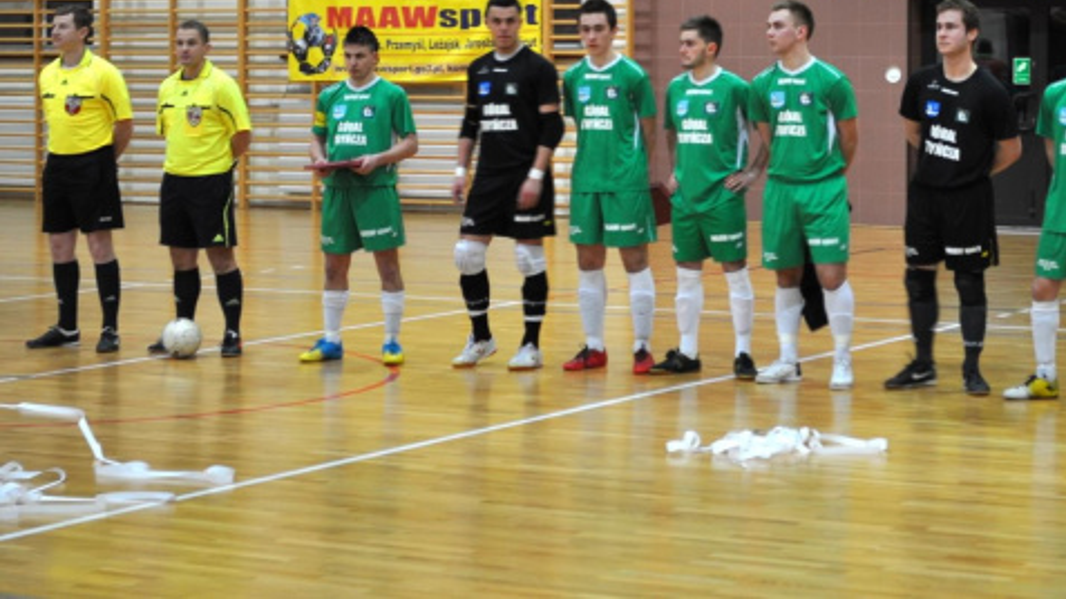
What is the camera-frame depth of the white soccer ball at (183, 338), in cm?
909.4
